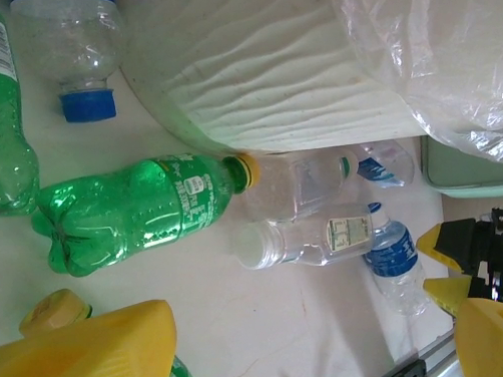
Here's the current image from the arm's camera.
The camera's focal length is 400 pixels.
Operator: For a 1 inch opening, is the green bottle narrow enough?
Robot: nope
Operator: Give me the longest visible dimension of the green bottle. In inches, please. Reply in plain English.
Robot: The actual length of the green bottle is close to 5.8 inches.
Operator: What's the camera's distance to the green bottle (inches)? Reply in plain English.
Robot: In this image, the depth of the green bottle is roughly 9.3 inches.
